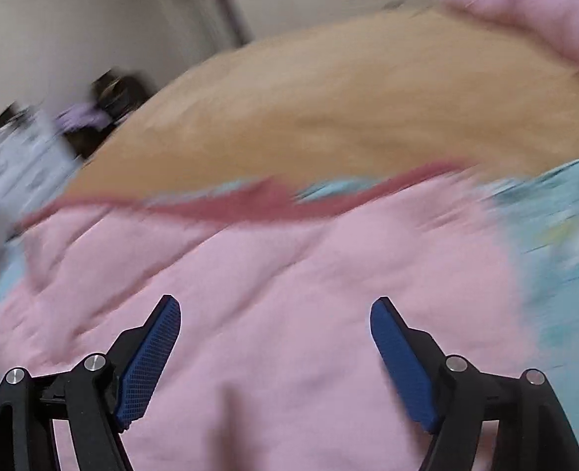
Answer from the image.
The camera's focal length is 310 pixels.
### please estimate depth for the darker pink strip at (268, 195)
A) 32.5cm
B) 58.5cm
A) 32.5cm

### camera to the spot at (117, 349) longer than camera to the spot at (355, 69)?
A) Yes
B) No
B) No

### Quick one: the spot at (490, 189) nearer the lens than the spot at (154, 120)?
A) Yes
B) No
A) Yes

